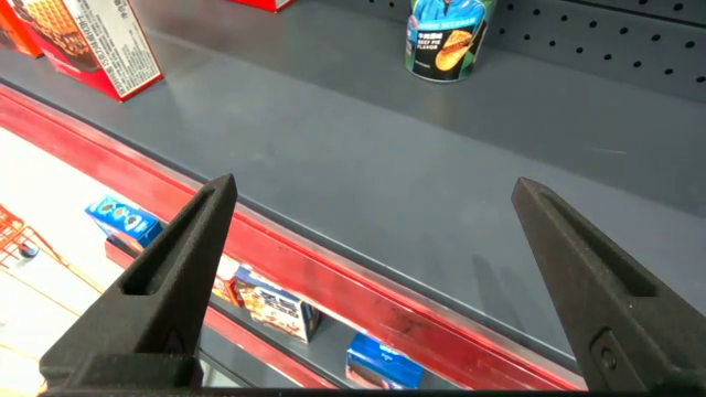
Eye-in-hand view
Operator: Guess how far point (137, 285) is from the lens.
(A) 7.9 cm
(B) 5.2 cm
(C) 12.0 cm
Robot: (A) 7.9 cm
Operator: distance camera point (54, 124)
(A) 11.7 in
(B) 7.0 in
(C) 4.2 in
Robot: (A) 11.7 in
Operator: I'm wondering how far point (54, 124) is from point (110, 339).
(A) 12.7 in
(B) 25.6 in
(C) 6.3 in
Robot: (A) 12.7 in
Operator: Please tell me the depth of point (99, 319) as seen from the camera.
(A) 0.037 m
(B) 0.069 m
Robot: (B) 0.069 m
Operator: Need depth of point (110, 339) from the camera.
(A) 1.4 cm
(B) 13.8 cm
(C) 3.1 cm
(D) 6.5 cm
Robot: (D) 6.5 cm
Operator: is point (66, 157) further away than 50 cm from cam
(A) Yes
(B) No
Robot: (B) No
